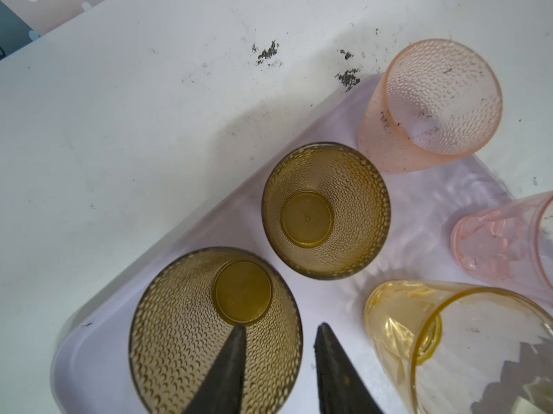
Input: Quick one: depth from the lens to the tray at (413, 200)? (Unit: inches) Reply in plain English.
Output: The z-distance from the camera to the tray at (413, 200) is 8.3 in.
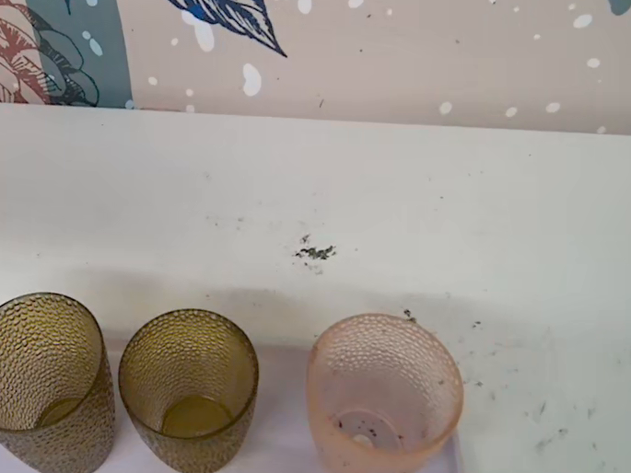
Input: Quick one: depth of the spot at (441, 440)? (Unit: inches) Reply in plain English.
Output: The z-distance from the camera to the spot at (441, 440) is 12.0 in.
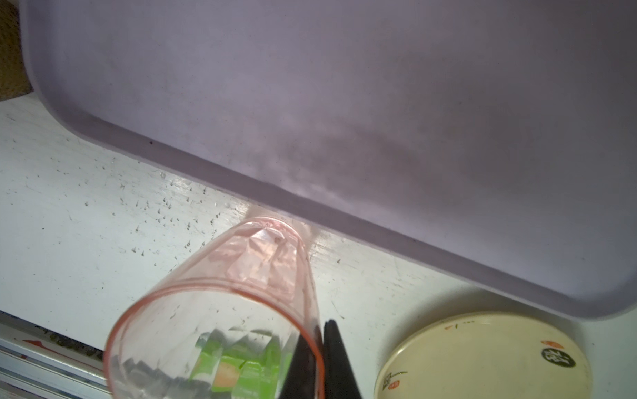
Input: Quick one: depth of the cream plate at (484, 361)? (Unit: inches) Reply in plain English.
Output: The z-distance from the camera to the cream plate at (484, 361) is 7.1 in.
